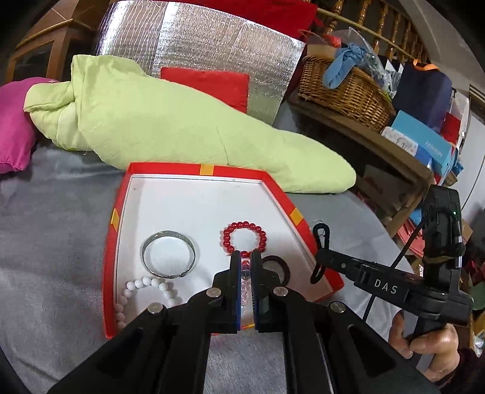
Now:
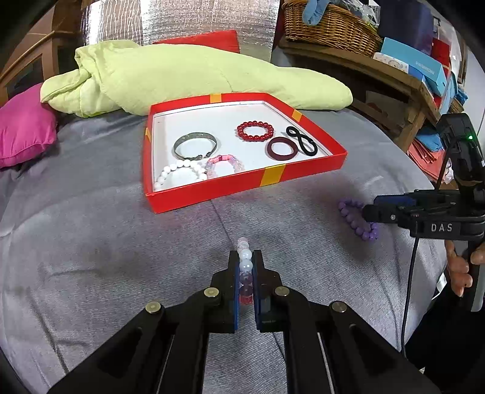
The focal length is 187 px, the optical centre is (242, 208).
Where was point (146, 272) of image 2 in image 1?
out of view
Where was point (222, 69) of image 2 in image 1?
[223, 134]
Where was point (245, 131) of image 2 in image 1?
[232, 237]
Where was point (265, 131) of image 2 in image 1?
[256, 239]
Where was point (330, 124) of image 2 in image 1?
[327, 217]
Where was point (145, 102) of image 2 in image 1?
[126, 156]
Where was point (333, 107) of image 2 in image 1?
[333, 190]
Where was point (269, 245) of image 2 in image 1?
out of view
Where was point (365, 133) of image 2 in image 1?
[360, 225]
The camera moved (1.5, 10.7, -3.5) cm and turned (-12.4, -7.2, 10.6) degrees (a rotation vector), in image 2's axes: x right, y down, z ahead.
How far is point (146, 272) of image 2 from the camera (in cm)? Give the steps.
In image 1: out of view, so can't triangulate
Estimated depth ~ 13.5 cm
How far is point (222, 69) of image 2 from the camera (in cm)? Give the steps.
In image 1: (223, 134)
Lens distortion: too large to triangulate
Estimated depth ~ 31.8 cm
